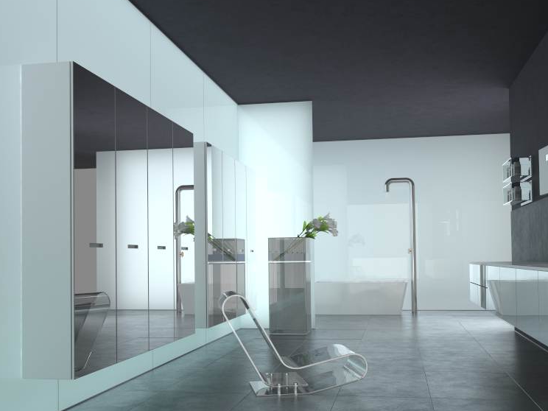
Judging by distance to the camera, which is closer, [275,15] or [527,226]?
[275,15]

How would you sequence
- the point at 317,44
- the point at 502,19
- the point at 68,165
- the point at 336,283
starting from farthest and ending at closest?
the point at 336,283 → the point at 317,44 → the point at 502,19 → the point at 68,165

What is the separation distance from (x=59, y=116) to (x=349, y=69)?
539 centimetres

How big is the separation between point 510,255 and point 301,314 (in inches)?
238

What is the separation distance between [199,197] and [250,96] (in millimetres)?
3362

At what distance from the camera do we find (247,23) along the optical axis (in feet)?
24.2

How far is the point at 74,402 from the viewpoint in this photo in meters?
5.23

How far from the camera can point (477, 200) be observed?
45.9 feet

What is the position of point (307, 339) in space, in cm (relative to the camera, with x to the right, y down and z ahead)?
(48, 193, 936)

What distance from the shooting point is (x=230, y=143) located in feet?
34.8

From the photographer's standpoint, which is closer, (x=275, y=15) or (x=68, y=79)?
(x=68, y=79)

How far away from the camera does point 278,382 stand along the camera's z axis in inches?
222

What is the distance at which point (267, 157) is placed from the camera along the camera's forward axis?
36.0 feet

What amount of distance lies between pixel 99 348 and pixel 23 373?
56cm

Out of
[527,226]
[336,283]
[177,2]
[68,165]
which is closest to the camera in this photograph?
[68,165]

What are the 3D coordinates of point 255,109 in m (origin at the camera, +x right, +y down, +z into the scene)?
(-0.32, -1.61, 11.08)

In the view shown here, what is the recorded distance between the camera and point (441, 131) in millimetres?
13779

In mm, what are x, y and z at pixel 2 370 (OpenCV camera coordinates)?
(-1807, 1096, 4311)

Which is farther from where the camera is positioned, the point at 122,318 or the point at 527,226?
the point at 527,226

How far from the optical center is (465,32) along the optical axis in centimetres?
775

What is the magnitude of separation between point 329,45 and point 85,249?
182 inches

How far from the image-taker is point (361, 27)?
7.54 m

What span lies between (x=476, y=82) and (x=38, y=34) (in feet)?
22.9
